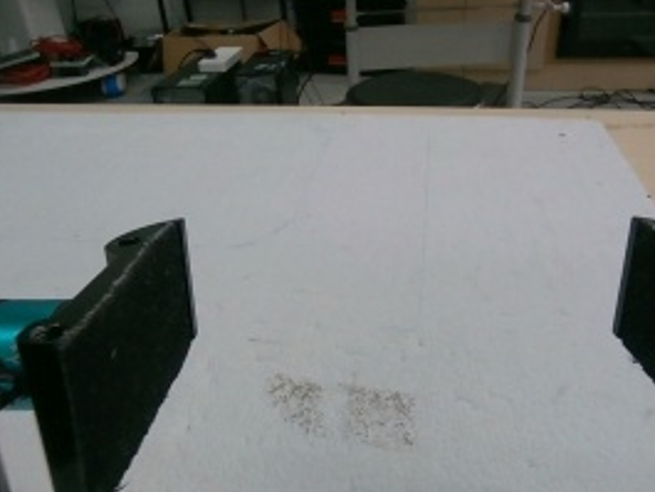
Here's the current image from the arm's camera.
**Question:** What depth would a depth sensor at the camera report for the spot at pixel column 567, row 396, in meters? Return JSON.
**Answer:** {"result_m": 0.182}

**Question:** the spot at pixel column 290, row 436 or the spot at pixel column 213, row 201 nearer to camera
Return JSON.
**Answer:** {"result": "spot at pixel column 290, row 436"}

**Question:** Compare the depth of the spot at pixel column 147, row 63 and the spot at pixel column 648, row 159; which is closer to the camera? Return JSON.
**Answer:** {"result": "spot at pixel column 648, row 159"}

